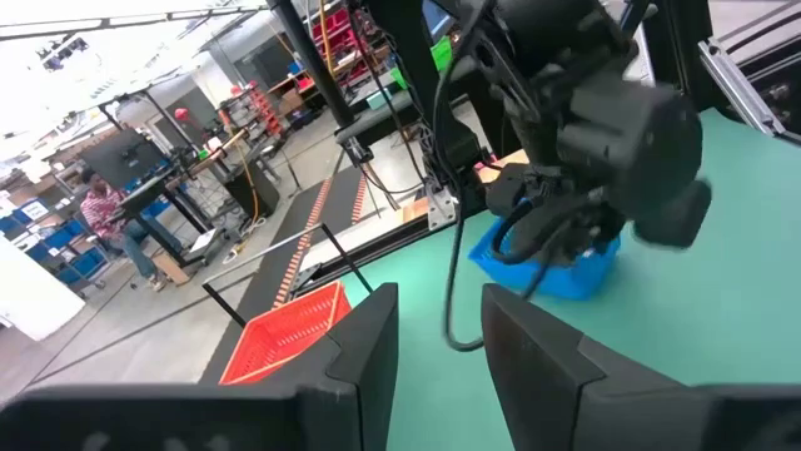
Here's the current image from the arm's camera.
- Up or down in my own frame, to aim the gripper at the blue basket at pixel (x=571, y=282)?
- Down.
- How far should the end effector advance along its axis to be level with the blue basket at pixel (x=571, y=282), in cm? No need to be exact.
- Roughly 27 cm.
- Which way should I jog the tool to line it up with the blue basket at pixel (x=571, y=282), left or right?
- Right.
